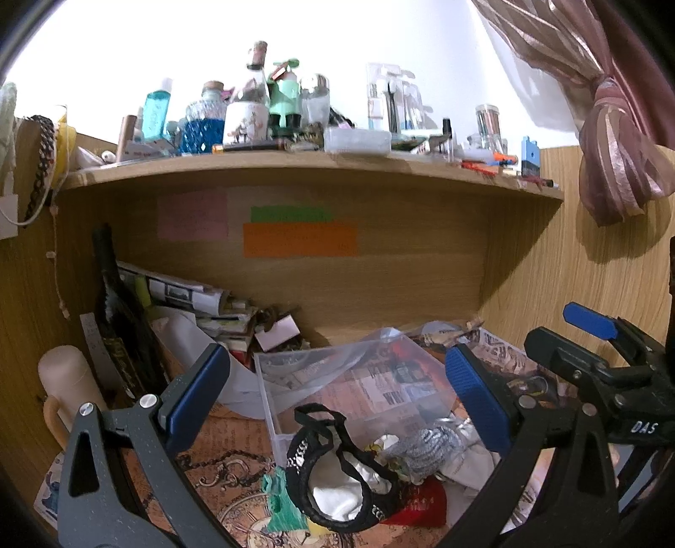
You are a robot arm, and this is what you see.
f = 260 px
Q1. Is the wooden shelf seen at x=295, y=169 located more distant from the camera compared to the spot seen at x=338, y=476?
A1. yes

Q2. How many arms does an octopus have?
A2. An octopus has eight arms.

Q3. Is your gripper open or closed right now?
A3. Open

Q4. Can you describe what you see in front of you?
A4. A cluttered wooden nook has bottles and small items on a shelf above, with a clear plastic bin, a dark bottle, papers and a black strap below, seen between dark gripper jaws with blue pads.

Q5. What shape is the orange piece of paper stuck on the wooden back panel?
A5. Rectangular

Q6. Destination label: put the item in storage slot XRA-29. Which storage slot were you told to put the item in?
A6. XRA-29

